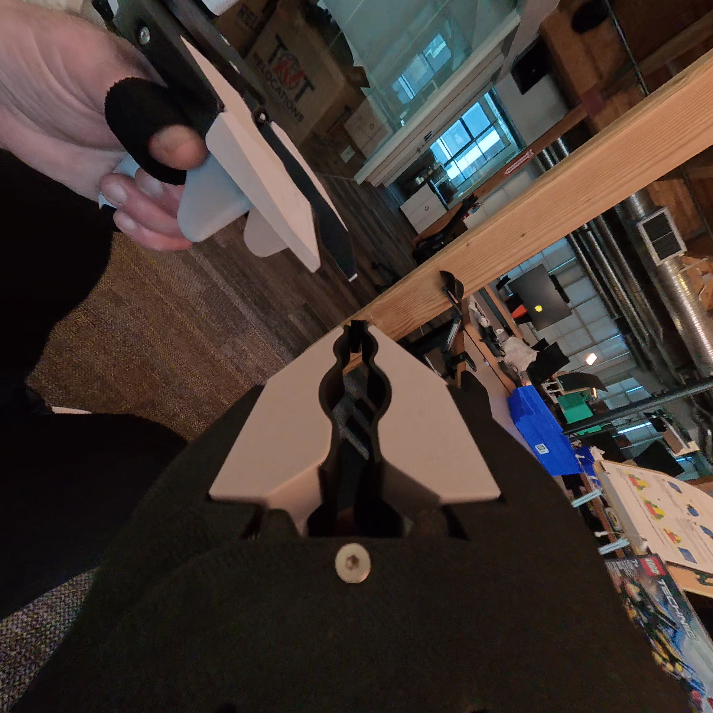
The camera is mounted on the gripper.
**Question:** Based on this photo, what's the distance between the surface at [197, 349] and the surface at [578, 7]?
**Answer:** 241.8 in.

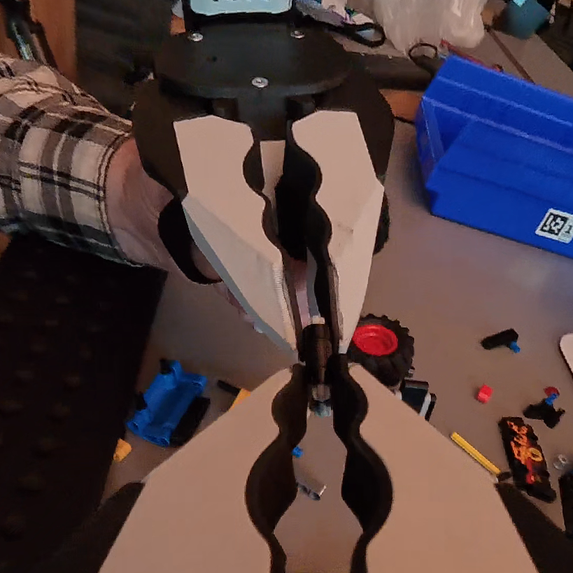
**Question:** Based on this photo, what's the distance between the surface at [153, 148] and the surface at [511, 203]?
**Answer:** 19.3 in.

